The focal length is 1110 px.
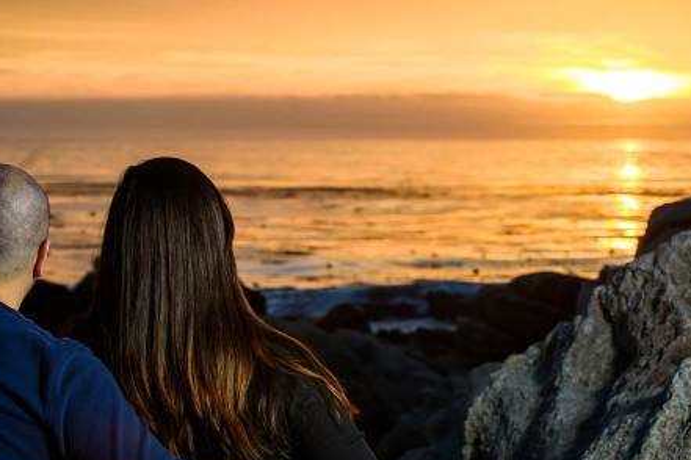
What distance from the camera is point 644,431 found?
4.64m

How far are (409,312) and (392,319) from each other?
937mm

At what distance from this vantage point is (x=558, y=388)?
5.82 metres

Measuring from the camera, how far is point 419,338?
2059 cm

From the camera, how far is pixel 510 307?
1948 cm

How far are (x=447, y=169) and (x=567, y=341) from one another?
7148 cm

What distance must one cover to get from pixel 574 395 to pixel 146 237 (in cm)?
298

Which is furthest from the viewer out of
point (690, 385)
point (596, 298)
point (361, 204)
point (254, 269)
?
point (361, 204)

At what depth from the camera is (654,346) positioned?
563 cm

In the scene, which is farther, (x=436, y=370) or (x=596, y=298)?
(x=436, y=370)

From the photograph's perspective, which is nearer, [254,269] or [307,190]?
[254,269]

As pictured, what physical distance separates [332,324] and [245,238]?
16.3 m

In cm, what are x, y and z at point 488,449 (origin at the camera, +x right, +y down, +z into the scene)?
(79, 121, 604)

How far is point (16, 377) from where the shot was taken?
320 cm

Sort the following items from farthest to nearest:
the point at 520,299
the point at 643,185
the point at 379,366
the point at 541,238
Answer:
1. the point at 643,185
2. the point at 541,238
3. the point at 520,299
4. the point at 379,366

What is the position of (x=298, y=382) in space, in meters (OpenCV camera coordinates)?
(-0.15, 0.49, 3.52)

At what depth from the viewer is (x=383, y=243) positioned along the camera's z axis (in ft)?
123

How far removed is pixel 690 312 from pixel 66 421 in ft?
11.9

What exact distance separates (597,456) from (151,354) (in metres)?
2.16

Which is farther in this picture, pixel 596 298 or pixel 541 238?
pixel 541 238

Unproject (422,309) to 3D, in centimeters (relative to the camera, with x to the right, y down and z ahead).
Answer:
(181, 186, 2583)

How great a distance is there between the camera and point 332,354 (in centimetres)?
1378

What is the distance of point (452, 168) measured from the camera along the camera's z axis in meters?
79.4
